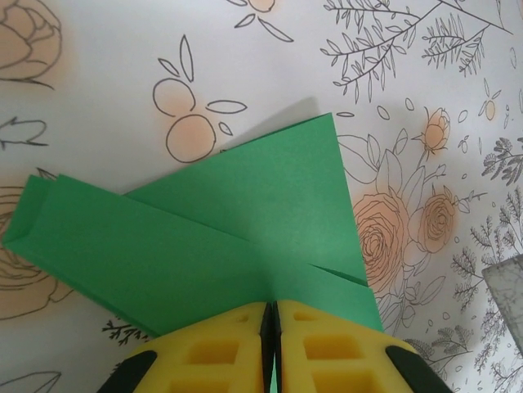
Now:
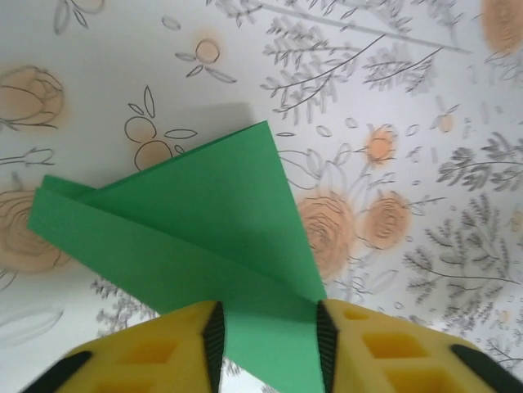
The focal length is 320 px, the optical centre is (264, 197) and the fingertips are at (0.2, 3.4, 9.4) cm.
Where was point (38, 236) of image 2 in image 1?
[22, 257]
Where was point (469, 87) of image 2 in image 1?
[509, 71]
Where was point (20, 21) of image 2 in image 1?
out of view
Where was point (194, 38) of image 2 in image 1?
out of view
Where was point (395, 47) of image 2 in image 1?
[451, 18]
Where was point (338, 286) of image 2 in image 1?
[392, 299]
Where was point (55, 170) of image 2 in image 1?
[49, 155]
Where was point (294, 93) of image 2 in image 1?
[355, 63]
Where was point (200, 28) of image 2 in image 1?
out of view
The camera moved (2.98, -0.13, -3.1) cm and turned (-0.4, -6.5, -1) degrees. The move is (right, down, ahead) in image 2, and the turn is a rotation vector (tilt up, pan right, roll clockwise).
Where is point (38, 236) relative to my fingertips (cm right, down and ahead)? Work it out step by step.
Same point in image 1: (22, 257)
Lens distortion: small
Corrected for the turn = (22, 257) rotated by (0.4, 6.5, 1) degrees = (74, 247)
Shift in x = 74 - 38 = 36 px
Pixels from centre = 74 - 264 = -190 px
Depth = (focal length * move right - pixels from centre * move ahead) / shift = (320 * 2.98 - (-190) * (-3.1)) / 36 = (953.6 - 589) / 36 = 364.6 / 36 = 10.1 cm
Right of the camera = (x - centre x) * depth / focal length = (38 - 264) * 10.1 / 320 = -7.1 cm
Down from the camera = (y - centre y) * depth / focal length = (236 - 197) * 10.1 / 320 = 1.2 cm
Offset = (right, down, depth) - fingertips = (-7.1, 1.2, 10.1) - (0.2, 3.4, 9.4) = (-7.3, -2.2, 0.7) cm
Between the fingers? no
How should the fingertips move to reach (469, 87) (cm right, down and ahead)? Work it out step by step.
Same point in image 1: (509, 71)
Lens distortion: small
Corrected for the turn = (509, 71) rotated by (0.4, 6.5, 1) degrees = (576, 60)
Shift in x = 576 - 469 = 107 px
Pixels from centre = 576 - 264 = 312 px
Depth = (focal length * move right - pixels from centre * move ahead) / shift = (320 * 2.98 - 312 * (-3.1)) / 107 = (953.6 - (-967.2)) / 107 = 1920.8 / 107 = 18.0 cm
Right of the camera ≈ 11.8 cm
Down from the camera ≈ -6.2 cm
Offset = (right, down, depth) - fingertips = (11.8, -6.2, 18.0) - (0.2, 3.4, 9.4) = (11.6, -9.6, 8.6) cm
Between the fingers? no
